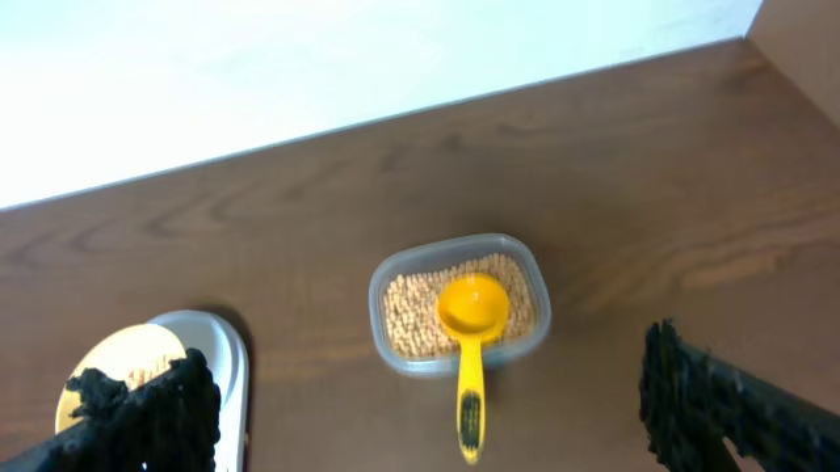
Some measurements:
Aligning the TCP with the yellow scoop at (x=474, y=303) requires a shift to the right.
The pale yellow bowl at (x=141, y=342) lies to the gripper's left.
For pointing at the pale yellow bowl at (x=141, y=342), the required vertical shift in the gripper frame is down.
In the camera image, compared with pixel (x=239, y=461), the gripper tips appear higher.
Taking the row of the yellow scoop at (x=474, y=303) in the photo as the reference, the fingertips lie below it.
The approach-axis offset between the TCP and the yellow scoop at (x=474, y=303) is 0.263 metres.
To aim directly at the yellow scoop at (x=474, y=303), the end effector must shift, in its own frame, down.
